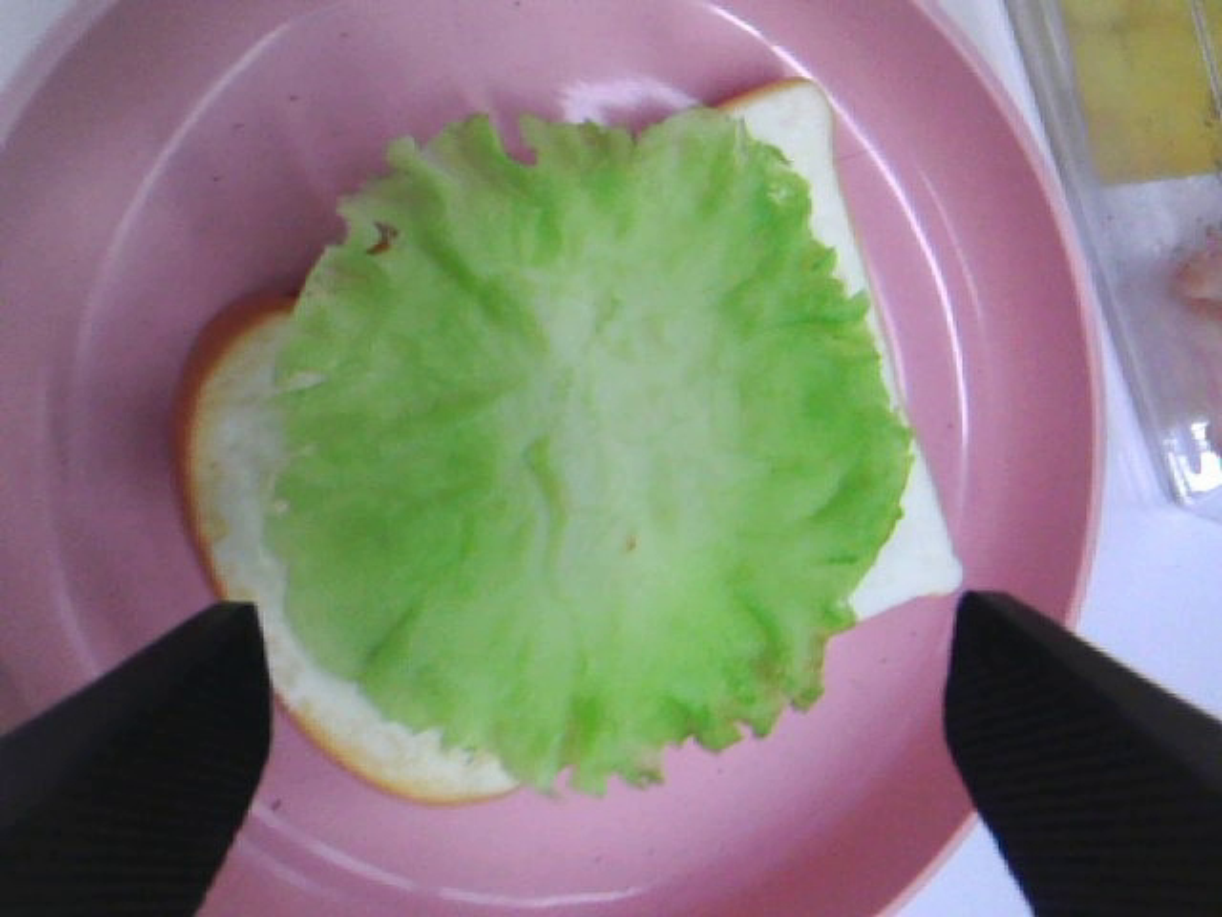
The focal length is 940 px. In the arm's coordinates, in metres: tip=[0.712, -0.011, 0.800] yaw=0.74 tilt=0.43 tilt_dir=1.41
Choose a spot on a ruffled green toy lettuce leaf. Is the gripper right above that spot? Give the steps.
Ruffled green toy lettuce leaf: pixel (592, 482)
Spot straight below the gripper: (521, 582)
Offset right in the picture ≈ 0.012 m
Offset up in the picture ≈ 0.016 m
Picture right, in the arm's axes = (cos(yaw), sin(yaw)) = (cos(0.74), sin(0.74)) = (0.738, 0.674)
Picture up, in the arm's axes = (-sin(yaw), cos(yaw)) = (-0.674, 0.738)
Move = offset right × picture right + offset up × picture up = 0.012 × (0.738, 0.674) + 0.016 × (-0.674, 0.738) = (-0.002, 0.020) m
New position = tip + move = (0.712, -0.011) + (-0.002, 0.020) = (0.710, 0.009) m
Distance to move = √((-0.002)² + 0.020²) = 0.02010 m
Lined up (within 0.02 m)? 0.02010 ≥ 0.02, so no
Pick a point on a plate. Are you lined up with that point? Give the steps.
Plate: pixel (188, 138)
Spot straight below the gripper: (521, 582)
Offset right in the picture ≈ -0.050 m
Offset up in the picture ≈ 0.071 m
Picture right, in the arm's axes = (cos(yaw), sin(yaw)) = (cos(0.74), sin(0.74)) = (0.738, 0.674)
Picture up, in the arm's axes = (-sin(yaw), cos(yaw)) = (-0.674, 0.738)
Move = offset right × picture right + offset up × picture up = -0.050 × (0.738, 0.674) + 0.071 × (-0.674, 0.738) = (-0.085, 0.019) m
New position = tip + move = (0.712, -0.011) + (-0.085, 0.019) = (0.627, 0.008) m
Distance to move = √((-0.085)² + 0.019²) = 0.087 m
Lined up (within 0.02 m)? 0.087 ≥ 0.02, so no
